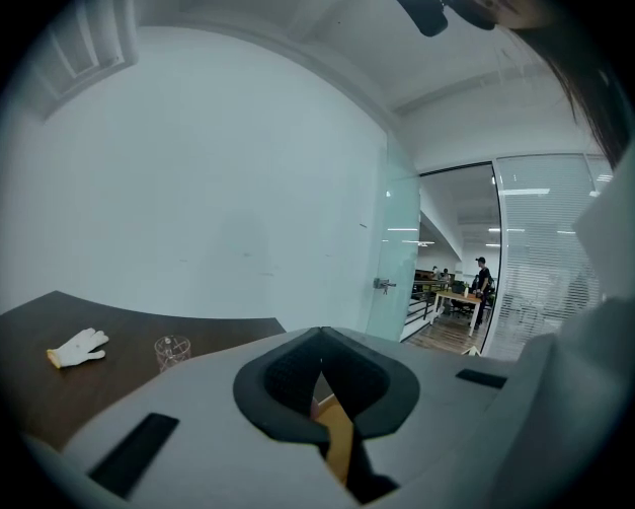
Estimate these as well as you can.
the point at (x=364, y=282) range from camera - 1.3 m
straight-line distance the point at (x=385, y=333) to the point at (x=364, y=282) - 0.6 m
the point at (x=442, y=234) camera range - 3.5 m
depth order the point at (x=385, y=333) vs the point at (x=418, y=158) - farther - the point at (x=418, y=158)
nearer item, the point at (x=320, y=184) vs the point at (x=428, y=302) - the point at (x=320, y=184)
